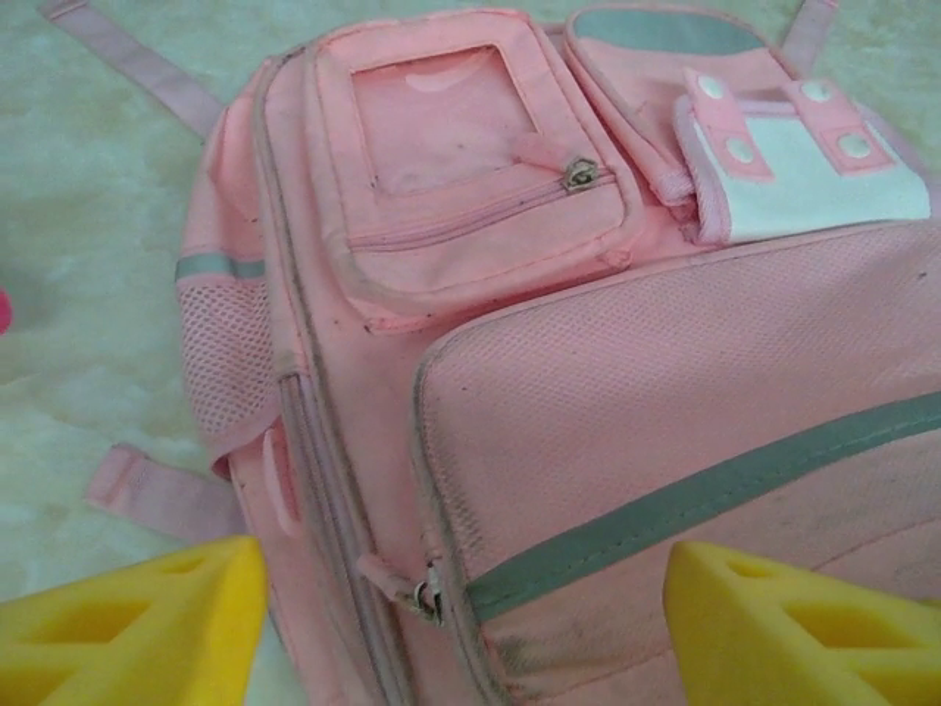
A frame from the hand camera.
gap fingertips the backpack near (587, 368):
9.7 centimeters.
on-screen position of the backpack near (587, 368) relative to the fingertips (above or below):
Above.
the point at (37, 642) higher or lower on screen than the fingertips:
Lower.
